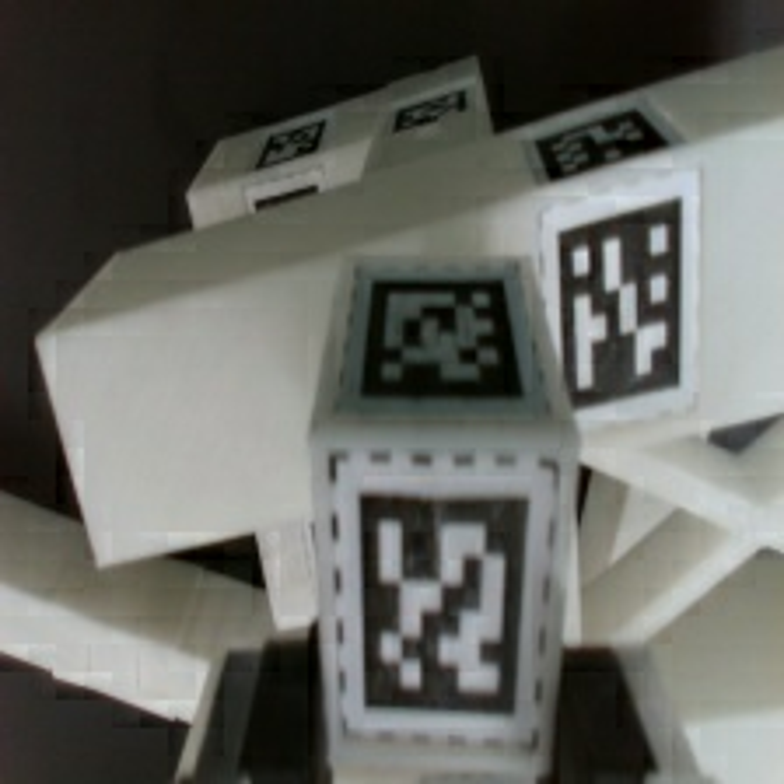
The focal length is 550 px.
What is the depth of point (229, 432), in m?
0.11
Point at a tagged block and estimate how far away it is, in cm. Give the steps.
Pixel: (446, 449)
Opposite edges: (316, 516), (568, 516)
Size in the image = 568 - 316 = 252 px
Physical size ≈ 2.9 cm
Distance = focal length * physical size / size in the image = 550 * 2.9 / 252 = 6.3 cm
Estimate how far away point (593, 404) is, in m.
0.10
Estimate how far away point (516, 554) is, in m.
0.06
